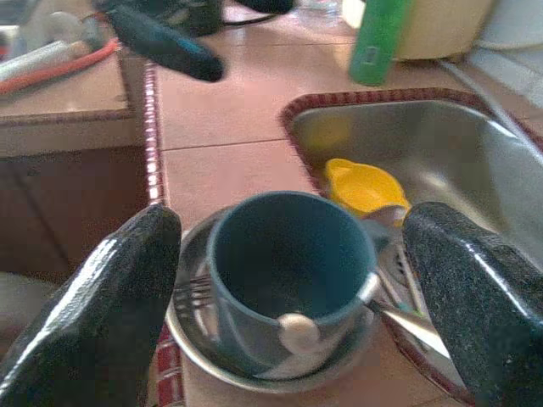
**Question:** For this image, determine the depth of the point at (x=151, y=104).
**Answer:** 434 millimeters

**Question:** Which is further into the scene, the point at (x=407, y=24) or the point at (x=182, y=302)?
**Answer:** The point at (x=407, y=24)

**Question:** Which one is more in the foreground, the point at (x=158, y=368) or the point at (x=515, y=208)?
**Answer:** The point at (x=158, y=368)

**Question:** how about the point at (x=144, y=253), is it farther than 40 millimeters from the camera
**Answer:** Yes

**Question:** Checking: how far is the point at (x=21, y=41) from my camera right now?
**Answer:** 652 millimeters

